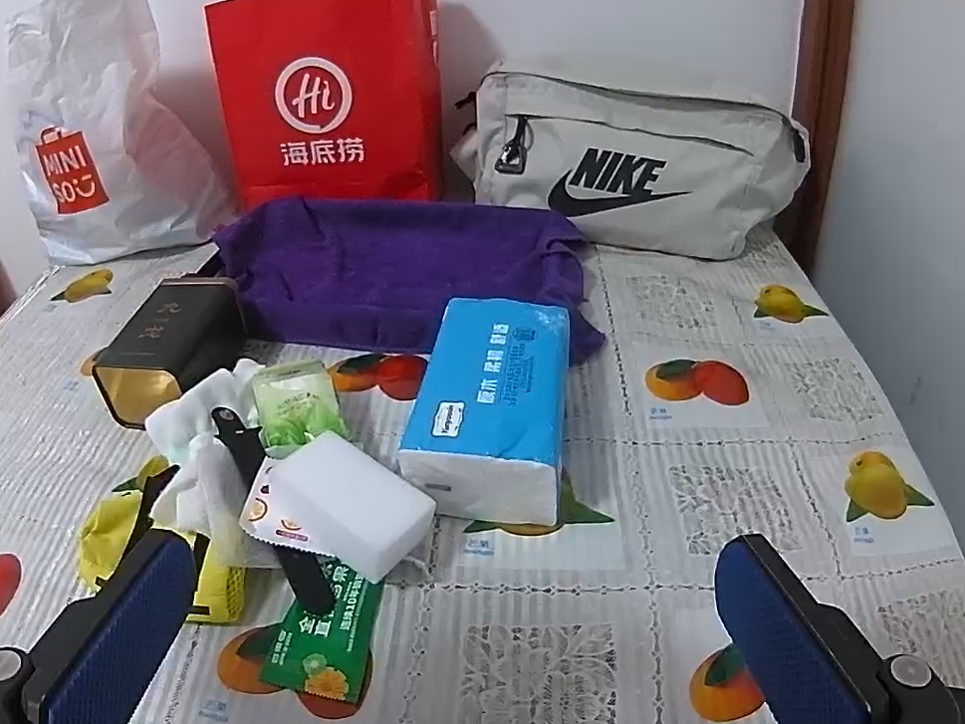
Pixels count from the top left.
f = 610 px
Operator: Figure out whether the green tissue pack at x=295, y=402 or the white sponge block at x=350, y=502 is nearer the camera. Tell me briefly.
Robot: Should be the white sponge block.
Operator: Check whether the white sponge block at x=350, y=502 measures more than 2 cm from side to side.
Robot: Yes.
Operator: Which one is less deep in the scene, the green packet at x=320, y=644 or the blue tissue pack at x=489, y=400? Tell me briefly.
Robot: Closer: the green packet
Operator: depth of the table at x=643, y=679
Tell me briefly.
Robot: About 27 cm from the camera.
